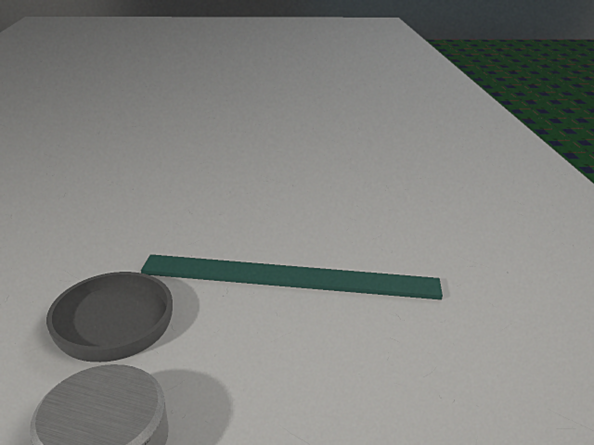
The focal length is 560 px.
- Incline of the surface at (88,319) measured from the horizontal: 0 deg
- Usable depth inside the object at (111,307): 1.2 centimetres
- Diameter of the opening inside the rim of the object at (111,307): 9.6 centimetres
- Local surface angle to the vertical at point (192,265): 90 deg
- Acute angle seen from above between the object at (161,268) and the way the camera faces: 84 deg
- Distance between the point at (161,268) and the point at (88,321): 9.1 centimetres
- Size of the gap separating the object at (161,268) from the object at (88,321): 1.9 centimetres
